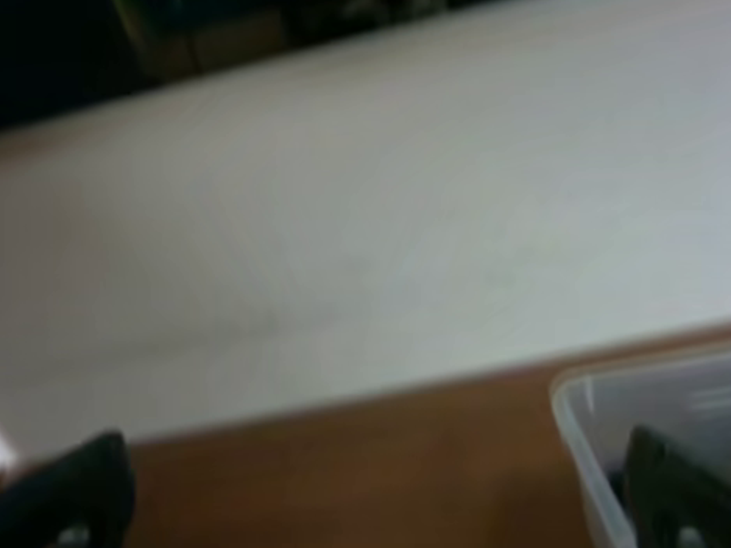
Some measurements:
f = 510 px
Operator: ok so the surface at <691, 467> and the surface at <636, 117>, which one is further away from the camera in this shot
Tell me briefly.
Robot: The surface at <636, 117> is deeper.
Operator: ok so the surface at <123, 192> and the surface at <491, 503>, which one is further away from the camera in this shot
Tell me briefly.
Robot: The surface at <123, 192> is deeper.
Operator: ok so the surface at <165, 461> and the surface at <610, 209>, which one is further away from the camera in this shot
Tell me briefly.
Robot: The surface at <165, 461> is deeper.
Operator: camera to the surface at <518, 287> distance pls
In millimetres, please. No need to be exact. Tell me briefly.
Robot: Depth: 571 mm.
